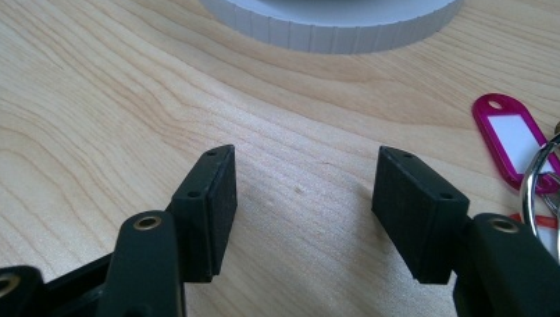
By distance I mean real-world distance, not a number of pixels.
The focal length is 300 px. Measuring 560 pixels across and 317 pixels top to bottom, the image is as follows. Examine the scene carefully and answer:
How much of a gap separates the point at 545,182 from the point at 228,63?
136 mm

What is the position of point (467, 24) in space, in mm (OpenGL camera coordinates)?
(100, 71, -159)

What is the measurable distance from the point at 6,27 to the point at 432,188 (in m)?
0.210

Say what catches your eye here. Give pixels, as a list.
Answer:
- metal ring [528, 184]

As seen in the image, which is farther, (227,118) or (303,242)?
(227,118)

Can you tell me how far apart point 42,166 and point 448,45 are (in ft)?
0.620

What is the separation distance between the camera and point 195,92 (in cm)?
13.5

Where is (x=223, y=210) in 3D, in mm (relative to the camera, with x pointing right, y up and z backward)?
(-15, -13, -78)

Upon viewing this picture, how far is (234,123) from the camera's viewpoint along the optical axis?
12.6 centimetres

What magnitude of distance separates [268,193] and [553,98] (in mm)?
135

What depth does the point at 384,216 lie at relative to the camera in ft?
0.313

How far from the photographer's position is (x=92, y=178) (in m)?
0.113

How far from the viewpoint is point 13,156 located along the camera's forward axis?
11.8 centimetres

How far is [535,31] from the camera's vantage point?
0.514ft

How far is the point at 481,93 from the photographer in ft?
0.442

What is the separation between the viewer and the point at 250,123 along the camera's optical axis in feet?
0.414

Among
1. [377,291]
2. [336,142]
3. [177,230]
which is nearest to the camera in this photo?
[177,230]

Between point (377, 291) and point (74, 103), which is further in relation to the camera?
point (74, 103)
